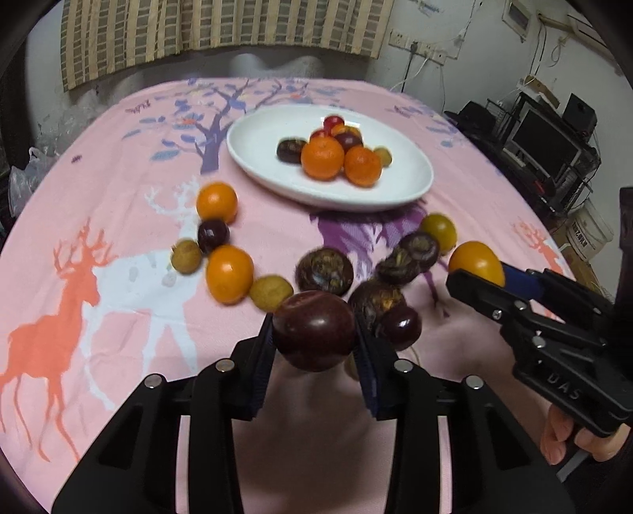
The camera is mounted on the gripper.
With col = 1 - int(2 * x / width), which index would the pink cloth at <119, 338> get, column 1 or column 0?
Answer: column 1
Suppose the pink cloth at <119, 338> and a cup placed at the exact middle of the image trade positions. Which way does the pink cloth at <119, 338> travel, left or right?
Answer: right
